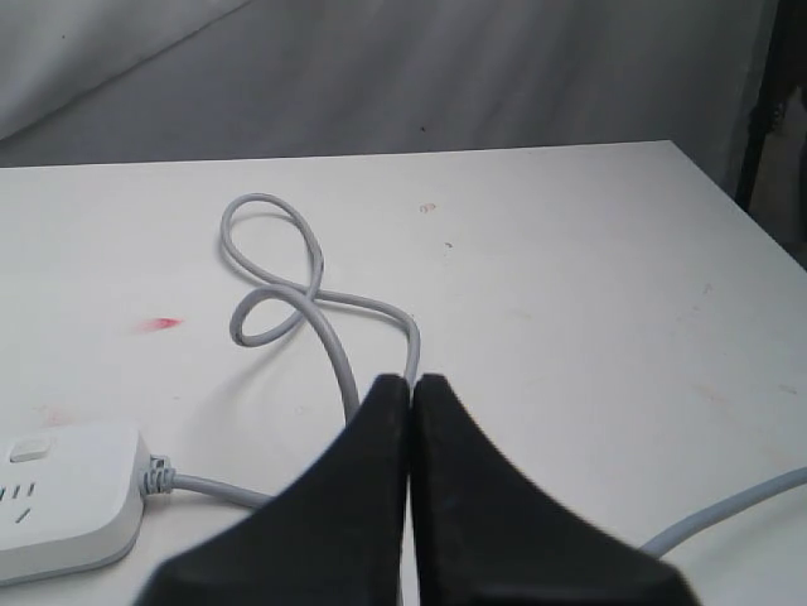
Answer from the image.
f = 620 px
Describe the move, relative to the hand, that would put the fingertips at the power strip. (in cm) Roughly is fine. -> The power strip is 15 centimeters to the left, 12 centimeters down and 13 centimeters forward.
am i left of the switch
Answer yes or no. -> no
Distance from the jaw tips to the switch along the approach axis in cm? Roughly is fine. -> Roughly 16 centimeters.
